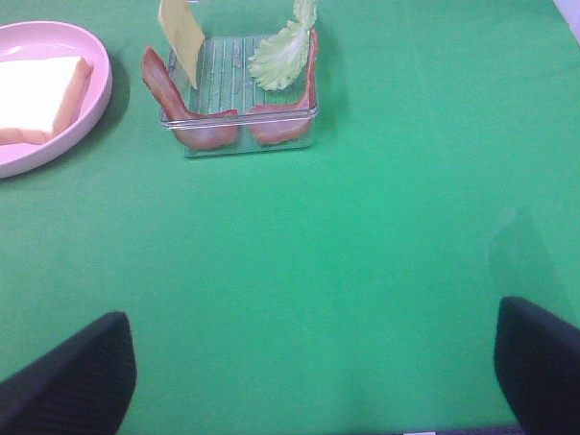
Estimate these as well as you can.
distance from fingertips to the cheese slice located at (184, 34) (centimetres) = 44.0
left/right shift for the bacon located at (212, 136) (centimetres; use signs: + is right) = -7.6
forward gap from the fingertips along the gripper's axis to the bacon located at (212, 136) (centimetres) = 31.5
